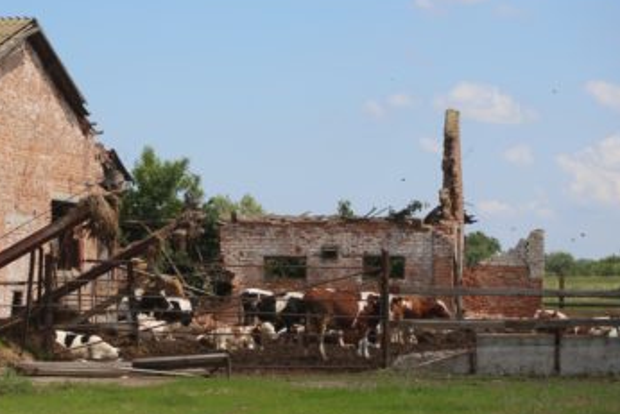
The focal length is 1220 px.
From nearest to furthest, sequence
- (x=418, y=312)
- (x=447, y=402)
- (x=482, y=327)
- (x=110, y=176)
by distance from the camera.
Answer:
1. (x=447, y=402)
2. (x=482, y=327)
3. (x=418, y=312)
4. (x=110, y=176)

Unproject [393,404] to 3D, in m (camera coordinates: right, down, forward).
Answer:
(1.09, 2.60, 16.29)

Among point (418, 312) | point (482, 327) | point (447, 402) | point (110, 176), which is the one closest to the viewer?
point (447, 402)

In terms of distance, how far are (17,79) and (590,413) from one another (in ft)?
51.3

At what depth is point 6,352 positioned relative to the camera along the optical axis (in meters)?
20.8

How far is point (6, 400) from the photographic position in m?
16.5

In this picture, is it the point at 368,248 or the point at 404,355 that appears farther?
the point at 368,248

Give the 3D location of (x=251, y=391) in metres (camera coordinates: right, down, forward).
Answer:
(-0.84, 2.66, 17.62)

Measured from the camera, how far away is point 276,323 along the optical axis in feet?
83.1

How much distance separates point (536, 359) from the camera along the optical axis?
20058 mm

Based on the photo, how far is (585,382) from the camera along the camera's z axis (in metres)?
18.9

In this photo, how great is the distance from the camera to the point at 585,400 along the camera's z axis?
54.1ft

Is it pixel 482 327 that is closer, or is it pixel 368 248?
pixel 482 327

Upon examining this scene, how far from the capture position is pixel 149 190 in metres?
41.4

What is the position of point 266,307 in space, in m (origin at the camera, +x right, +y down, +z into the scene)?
(-0.95, 2.16, 26.32)

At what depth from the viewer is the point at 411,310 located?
2615cm

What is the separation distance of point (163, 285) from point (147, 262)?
2110 mm

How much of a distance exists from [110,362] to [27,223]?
7705mm

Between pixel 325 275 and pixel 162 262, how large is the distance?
477 centimetres

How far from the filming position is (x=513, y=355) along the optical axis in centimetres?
2003

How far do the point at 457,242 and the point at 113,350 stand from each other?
15.8 meters

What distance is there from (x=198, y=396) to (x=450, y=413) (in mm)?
3617

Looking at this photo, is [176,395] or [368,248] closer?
[176,395]
